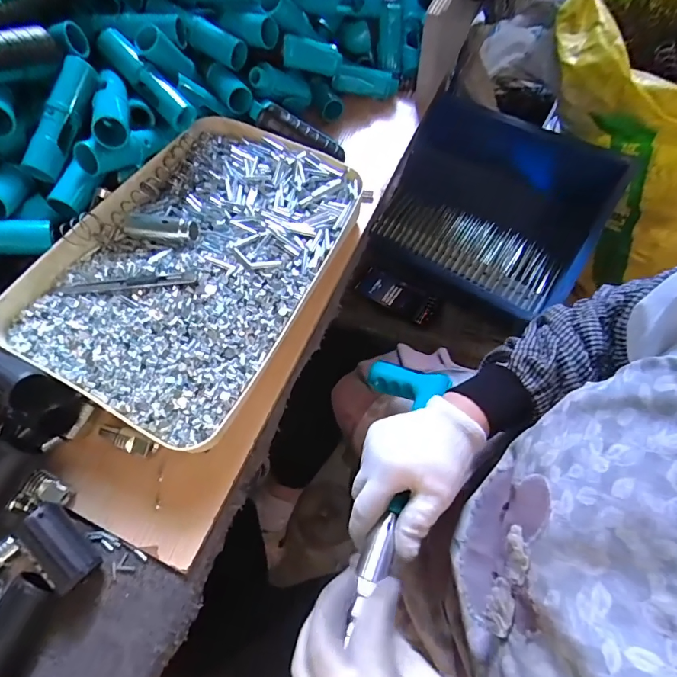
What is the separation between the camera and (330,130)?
1.790 ft

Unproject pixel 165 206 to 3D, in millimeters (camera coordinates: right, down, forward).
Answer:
(-181, -139, 445)

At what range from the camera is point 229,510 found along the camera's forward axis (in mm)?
354

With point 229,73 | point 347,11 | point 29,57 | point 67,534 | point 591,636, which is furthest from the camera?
point 347,11

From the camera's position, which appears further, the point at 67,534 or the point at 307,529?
the point at 307,529

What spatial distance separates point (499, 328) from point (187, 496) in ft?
1.974

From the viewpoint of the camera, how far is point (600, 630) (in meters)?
0.215

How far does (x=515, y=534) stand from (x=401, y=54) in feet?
1.870

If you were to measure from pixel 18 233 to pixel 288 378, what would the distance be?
0.882ft

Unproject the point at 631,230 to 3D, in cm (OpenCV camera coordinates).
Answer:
(50.1, -18.4, 72.5)

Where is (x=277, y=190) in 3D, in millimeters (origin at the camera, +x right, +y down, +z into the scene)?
(-63, -153, 439)

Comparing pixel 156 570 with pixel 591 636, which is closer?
pixel 591 636

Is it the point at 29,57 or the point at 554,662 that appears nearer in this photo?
the point at 554,662

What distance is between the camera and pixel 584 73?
0.559 m

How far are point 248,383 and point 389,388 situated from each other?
0.220m

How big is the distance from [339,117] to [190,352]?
1.216 ft

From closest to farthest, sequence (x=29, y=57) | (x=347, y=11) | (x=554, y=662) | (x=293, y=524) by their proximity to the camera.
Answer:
(x=554, y=662) → (x=29, y=57) → (x=347, y=11) → (x=293, y=524)

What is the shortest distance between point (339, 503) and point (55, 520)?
636 millimetres

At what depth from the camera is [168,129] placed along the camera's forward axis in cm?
45.5

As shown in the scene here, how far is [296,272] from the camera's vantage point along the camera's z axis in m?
0.392

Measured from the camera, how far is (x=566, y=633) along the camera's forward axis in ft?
0.738

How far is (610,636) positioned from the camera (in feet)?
0.693

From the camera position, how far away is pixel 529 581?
0.257m
